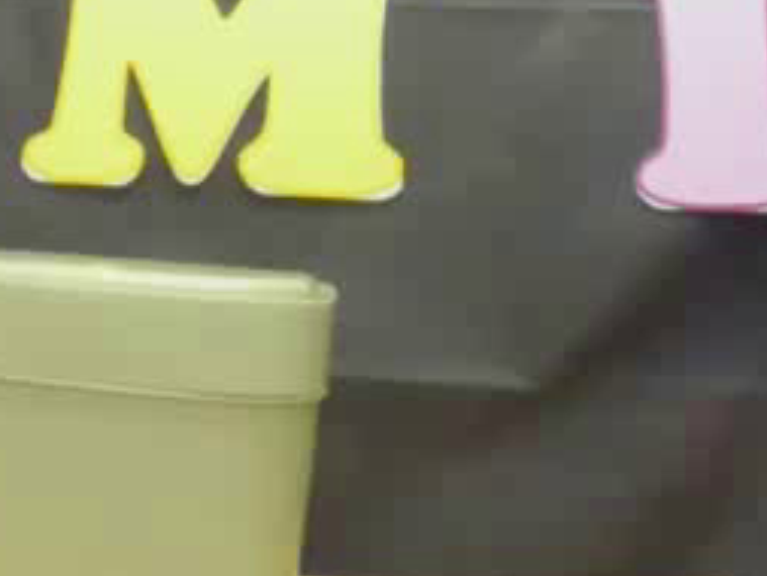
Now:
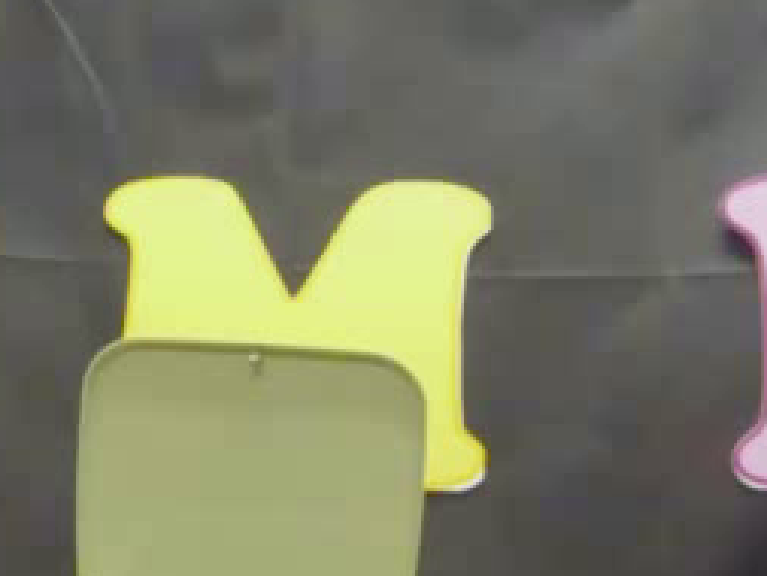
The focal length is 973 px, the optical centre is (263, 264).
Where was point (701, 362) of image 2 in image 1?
[605, 89]
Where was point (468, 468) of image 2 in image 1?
[386, 178]
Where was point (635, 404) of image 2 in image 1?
[542, 124]
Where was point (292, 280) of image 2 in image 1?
[224, 3]
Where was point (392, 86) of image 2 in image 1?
out of view
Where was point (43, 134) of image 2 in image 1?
out of view
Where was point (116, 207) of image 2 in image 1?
out of view
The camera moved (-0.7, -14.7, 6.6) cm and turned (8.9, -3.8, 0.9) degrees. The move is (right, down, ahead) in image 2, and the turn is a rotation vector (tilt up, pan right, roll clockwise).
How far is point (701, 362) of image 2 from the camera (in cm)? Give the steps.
Same point in image 1: (605, 89)
Lens distortion: too large to triangulate
Estimated depth ≈ 74.2 cm
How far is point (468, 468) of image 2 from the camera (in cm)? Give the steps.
Same point in image 1: (386, 178)
Lens distortion: too large to triangulate
Estimated depth ≈ 78.0 cm
